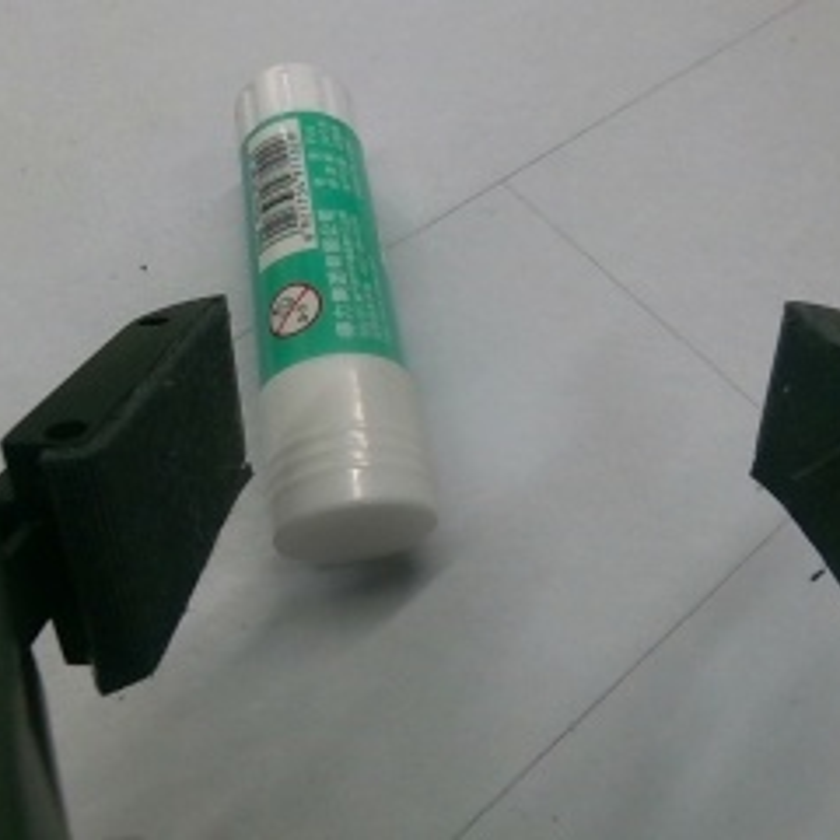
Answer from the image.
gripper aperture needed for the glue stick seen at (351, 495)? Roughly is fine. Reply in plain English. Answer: The width across the glue stick seen at (351, 495) works out to 0.02 m.
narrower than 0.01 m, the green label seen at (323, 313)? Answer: No.
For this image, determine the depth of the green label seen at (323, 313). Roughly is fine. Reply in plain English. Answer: From the viewpoint of this photo, the green label seen at (323, 313) is 0.12 m away.
